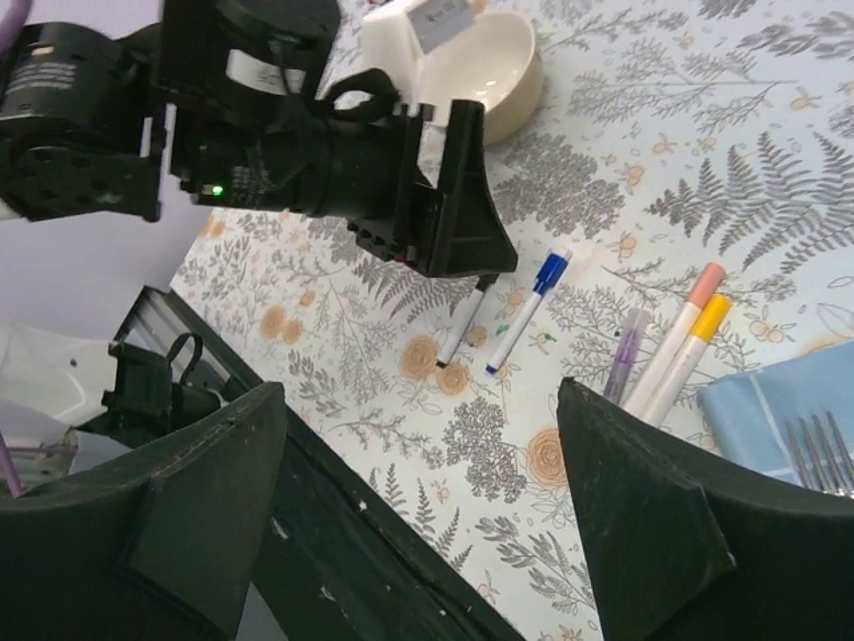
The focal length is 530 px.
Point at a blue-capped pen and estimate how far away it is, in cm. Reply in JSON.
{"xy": [555, 263], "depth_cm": 39.8}
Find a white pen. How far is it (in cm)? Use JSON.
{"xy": [703, 330], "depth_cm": 32.7}
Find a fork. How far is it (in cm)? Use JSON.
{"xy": [831, 477], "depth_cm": 27.1}
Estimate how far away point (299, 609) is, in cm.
44.1
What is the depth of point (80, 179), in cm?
23.0
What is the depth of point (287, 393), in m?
0.54
